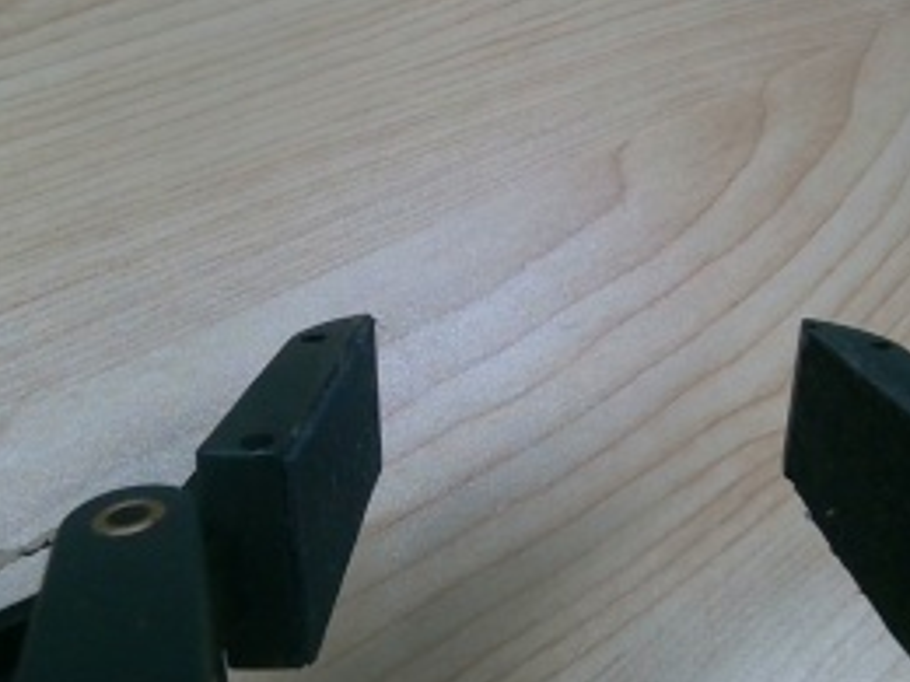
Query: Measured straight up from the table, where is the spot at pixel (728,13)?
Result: 0.0 centimetres
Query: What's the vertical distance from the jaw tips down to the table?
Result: 2.8 centimetres
